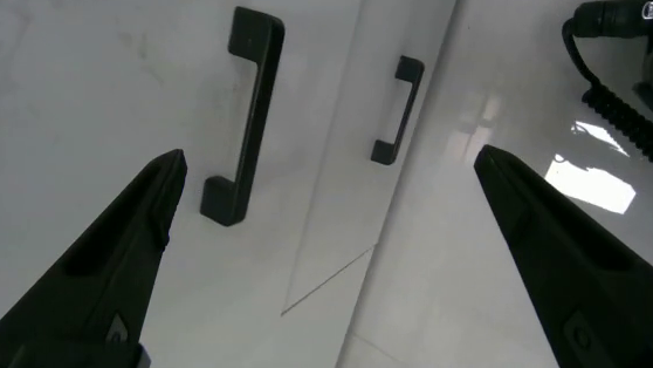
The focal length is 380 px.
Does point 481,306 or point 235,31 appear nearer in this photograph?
point 235,31

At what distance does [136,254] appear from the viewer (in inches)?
3.40

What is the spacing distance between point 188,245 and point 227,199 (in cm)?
3.7

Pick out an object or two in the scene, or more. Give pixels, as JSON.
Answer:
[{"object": "drawer handle", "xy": [260, 116]}]

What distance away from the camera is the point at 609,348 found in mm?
77

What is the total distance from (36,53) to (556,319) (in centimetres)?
14.9

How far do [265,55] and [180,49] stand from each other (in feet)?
0.111

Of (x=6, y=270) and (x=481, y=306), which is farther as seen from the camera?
(x=481, y=306)

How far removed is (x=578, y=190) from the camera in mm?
455

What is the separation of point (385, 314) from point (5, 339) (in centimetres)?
58.7

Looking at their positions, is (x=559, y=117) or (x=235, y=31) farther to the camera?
(x=559, y=117)

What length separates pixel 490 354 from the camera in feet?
1.730

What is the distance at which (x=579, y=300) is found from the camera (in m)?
0.085

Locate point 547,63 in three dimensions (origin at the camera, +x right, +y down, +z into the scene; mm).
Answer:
(248, -136, 446)

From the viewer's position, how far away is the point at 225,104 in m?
0.161

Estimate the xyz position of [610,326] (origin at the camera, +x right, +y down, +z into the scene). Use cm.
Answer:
(5.4, 2.7, 7.7)

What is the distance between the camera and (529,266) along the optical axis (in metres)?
0.105

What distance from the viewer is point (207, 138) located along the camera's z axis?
0.161 meters
